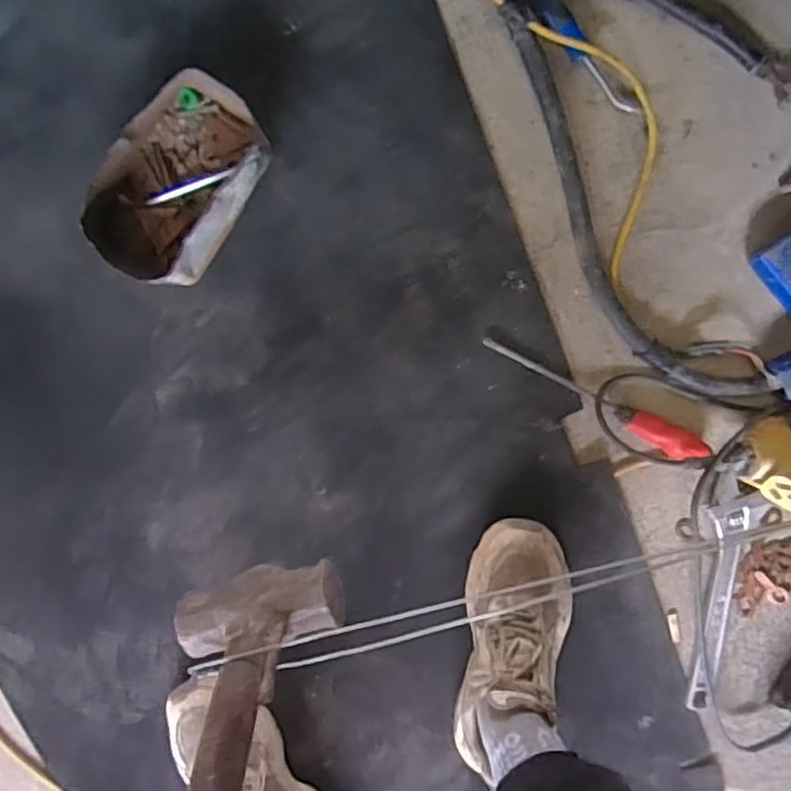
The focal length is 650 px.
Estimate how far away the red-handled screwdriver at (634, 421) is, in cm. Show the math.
Edge pixels: (483, 339), (712, 456)
Actual size across the view: about 26.4 cm
Size in the image = sqrt((712 - 483)^2 + (456 - 339)^2) = 257 px
Distance from the camera = focal length * actual size / size in the image = 650 * 26.4 / 257 = 66.8 cm
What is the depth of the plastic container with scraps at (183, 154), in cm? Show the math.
Edge pixels: (231, 88), (118, 271)
Actual size across the view: about 19.9 cm
Size in the image = sqrt((231 - 118)^2 + (271 - 88)^2) = 215 px
Distance from the camera = focal length * actual size / size in the image = 650 * 19.9 / 215 = 60.2 cm
